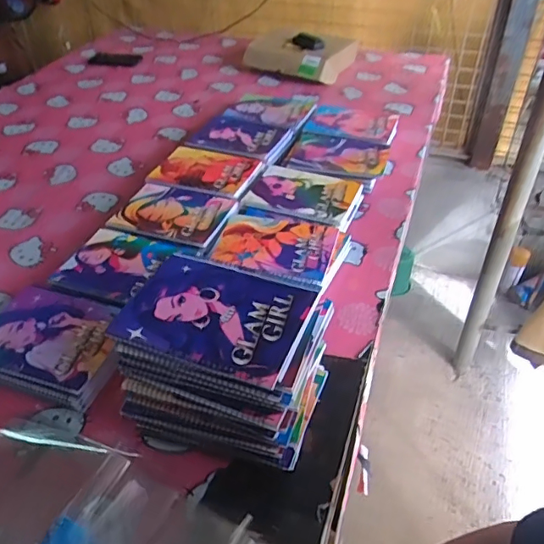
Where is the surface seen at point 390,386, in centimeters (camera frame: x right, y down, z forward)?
(41.8, 40.6, 184.4)

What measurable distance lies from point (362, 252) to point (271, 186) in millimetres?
242

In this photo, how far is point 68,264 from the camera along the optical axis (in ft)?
2.850

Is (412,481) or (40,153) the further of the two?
(412,481)

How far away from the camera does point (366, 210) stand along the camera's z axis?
1.048 metres

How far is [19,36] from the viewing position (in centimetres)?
229.8

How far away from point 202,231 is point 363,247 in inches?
11.55

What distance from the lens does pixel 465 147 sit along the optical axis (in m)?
2.185

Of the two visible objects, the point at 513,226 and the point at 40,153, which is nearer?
the point at 40,153

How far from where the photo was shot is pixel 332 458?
0.646 metres

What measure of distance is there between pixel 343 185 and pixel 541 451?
1.188 meters

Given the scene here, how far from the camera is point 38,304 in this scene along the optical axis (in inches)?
31.38

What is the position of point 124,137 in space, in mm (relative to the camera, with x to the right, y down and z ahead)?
(-377, -343, 1330)

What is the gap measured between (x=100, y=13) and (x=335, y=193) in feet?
5.989

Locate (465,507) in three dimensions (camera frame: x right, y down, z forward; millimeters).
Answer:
(559, 679, 1505)

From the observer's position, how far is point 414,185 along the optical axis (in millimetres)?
1143

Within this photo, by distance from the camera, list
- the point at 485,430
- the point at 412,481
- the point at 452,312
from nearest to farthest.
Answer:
the point at 412,481 < the point at 485,430 < the point at 452,312

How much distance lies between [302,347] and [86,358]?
0.325m

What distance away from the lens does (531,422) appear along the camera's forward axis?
1.763 metres

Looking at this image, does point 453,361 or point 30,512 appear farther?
point 453,361

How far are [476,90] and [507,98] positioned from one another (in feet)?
0.587

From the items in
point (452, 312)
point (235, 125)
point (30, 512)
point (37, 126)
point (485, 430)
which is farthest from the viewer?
point (452, 312)

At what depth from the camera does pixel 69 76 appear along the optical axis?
5.441 ft
